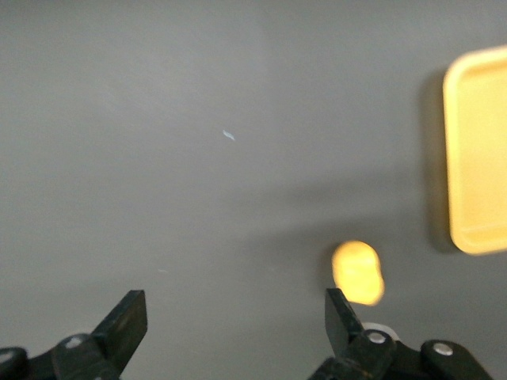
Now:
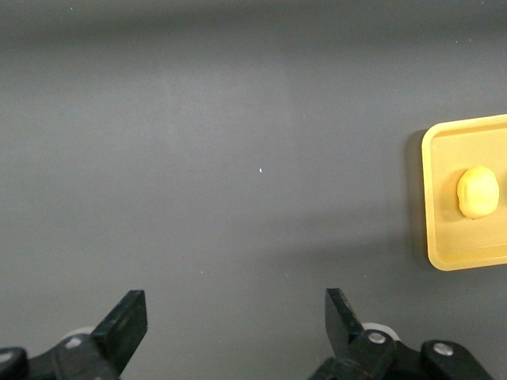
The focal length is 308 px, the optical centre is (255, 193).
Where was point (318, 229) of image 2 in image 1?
[308, 207]
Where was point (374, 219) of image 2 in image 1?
[381, 192]
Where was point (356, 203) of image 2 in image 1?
[356, 171]
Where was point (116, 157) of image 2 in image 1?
[35, 125]
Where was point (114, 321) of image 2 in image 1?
on the gripper
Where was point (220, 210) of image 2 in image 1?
[179, 190]
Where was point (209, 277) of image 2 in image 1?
[172, 275]
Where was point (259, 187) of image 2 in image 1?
[228, 156]
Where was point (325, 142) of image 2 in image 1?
[313, 92]
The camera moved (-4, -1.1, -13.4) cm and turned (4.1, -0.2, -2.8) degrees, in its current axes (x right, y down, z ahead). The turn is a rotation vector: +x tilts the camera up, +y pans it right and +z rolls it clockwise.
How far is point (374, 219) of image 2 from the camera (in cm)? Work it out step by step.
Same point in image 1: (381, 192)
Lens distortion: small
Without the rotation = (381, 192) rotated by (-4.1, 0.2, 2.8) degrees = (382, 220)
Parallax in x = 382 - 374 = 8 px, too small to triangulate
Depth by eye: about 56.5 cm
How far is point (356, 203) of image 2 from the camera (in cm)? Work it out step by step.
Same point in image 1: (356, 171)
Lens distortion: small
Without the rotation = (356, 171) rotated by (-4.1, 0.2, 2.8) degrees = (357, 198)
Parallax in y = 198 - 203 = -5 px, too small to triangulate
Depth by eye: about 56.1 cm
